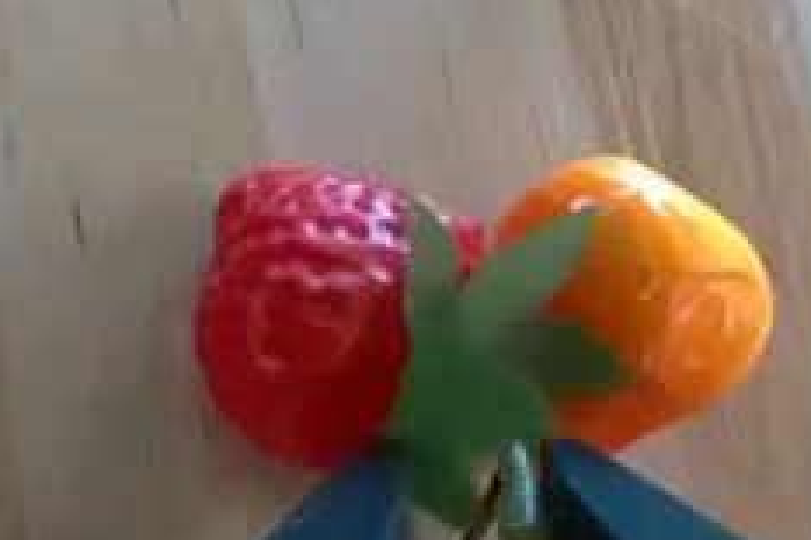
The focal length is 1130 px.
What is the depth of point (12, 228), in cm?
12.9
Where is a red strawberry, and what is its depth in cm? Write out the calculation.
Pixel: (304, 315)
Edges: (302, 168), (302, 461)
Apparent size = 461 - 168 = 293 px
Real size ≈ 3.2 cm
Depth = focal length × real size / apparent size = 1130 × 3.2 / 293 = 12.3 cm
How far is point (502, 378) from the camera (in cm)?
11.3
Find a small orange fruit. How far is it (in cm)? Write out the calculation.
Pixel: (645, 301)
Edges: (594, 157), (682, 421)
Apparent size = √((682 - 594)² + (421 - 157)²) = 278 px
Real size ≈ 3.0 cm
Depth = focal length × real size / apparent size = 1130 × 3.0 / 278 = 12.2 cm
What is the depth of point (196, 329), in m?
0.122
